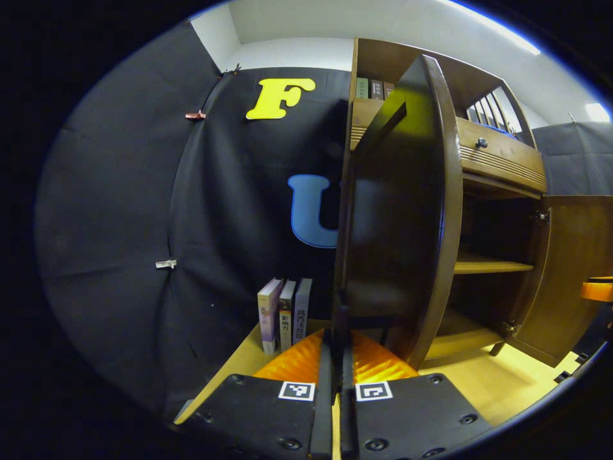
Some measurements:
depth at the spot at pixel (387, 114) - 131mm
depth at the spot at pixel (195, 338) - 783mm
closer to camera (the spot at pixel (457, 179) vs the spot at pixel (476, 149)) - The spot at pixel (457, 179)
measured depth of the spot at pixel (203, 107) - 719mm
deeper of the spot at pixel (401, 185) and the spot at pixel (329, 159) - The spot at pixel (329, 159)
